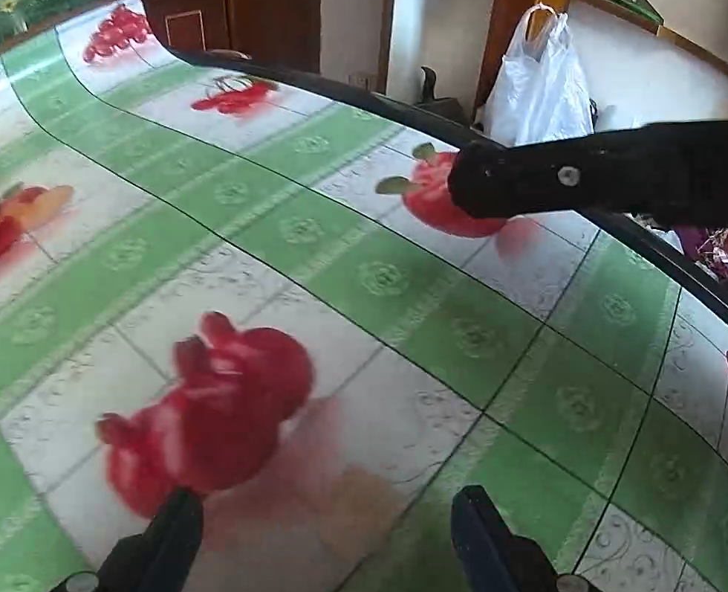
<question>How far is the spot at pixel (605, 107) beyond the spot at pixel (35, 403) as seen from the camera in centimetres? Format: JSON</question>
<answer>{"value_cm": 86.4}</answer>
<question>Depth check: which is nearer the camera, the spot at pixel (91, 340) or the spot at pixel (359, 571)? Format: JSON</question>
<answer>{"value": "spot at pixel (359, 571)"}</answer>
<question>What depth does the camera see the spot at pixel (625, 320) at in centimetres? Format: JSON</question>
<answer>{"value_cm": 20.0}</answer>
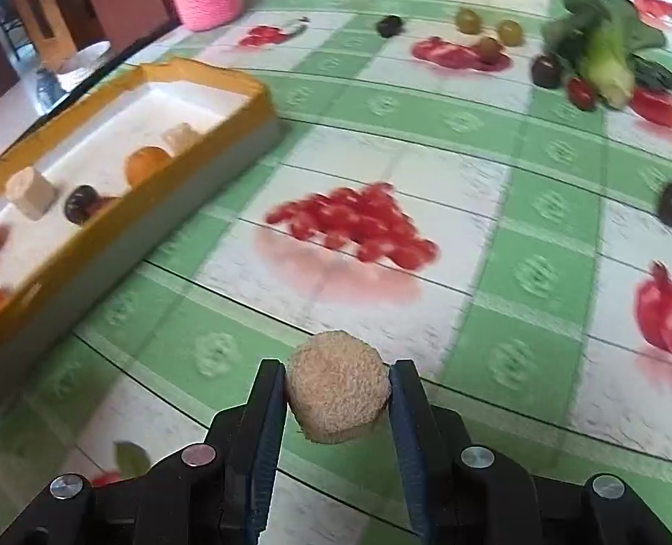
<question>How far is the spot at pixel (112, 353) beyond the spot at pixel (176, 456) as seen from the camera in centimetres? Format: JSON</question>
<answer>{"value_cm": 12.6}</answer>
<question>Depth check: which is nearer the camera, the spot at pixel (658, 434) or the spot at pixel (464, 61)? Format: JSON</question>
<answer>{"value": "spot at pixel (658, 434)"}</answer>
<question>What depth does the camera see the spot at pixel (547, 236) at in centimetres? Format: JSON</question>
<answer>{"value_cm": 20.9}</answer>
